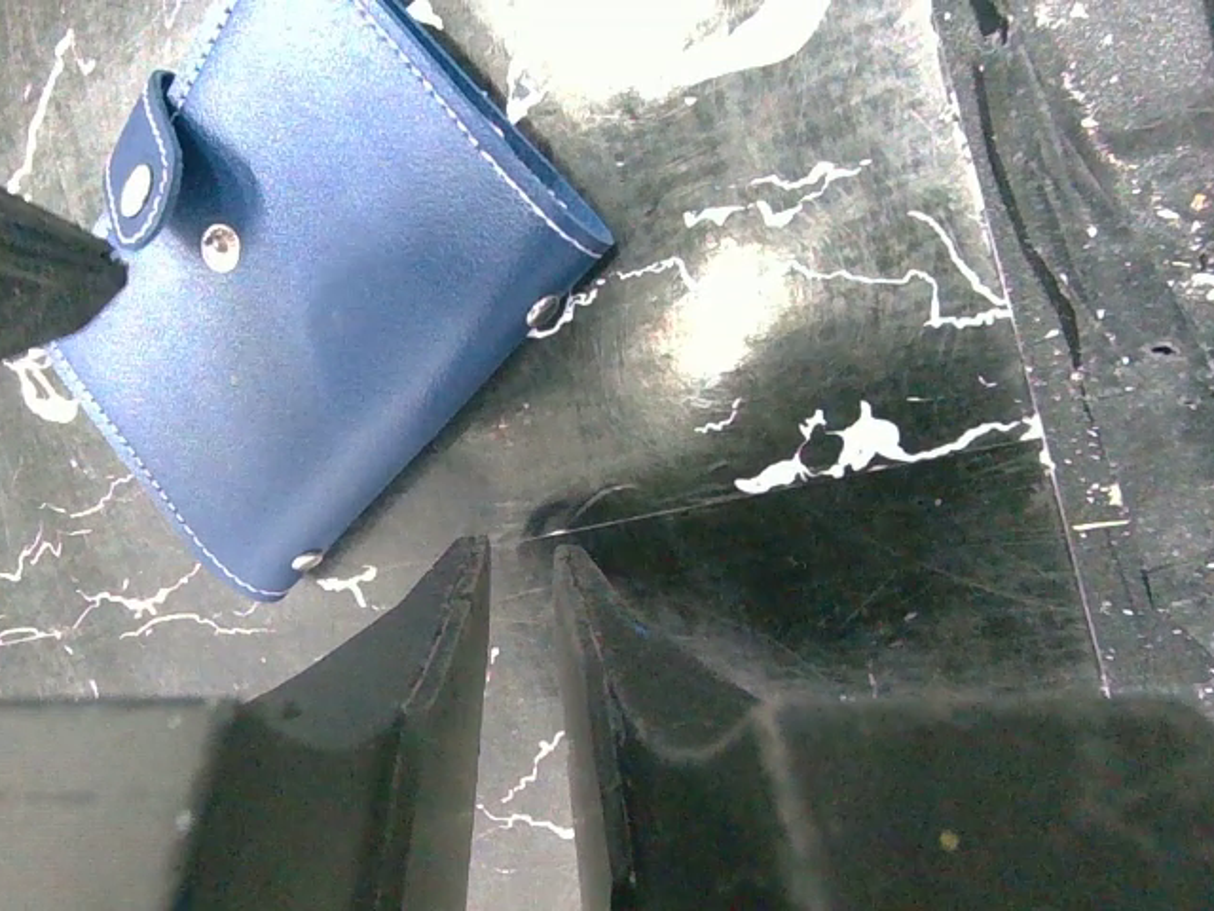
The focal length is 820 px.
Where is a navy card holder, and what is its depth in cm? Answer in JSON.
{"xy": [346, 226], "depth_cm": 13.8}
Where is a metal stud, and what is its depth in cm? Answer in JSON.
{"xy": [222, 245], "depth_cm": 15.0}
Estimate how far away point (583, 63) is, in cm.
13.3
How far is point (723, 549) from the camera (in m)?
0.141
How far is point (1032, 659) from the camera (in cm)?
12.4
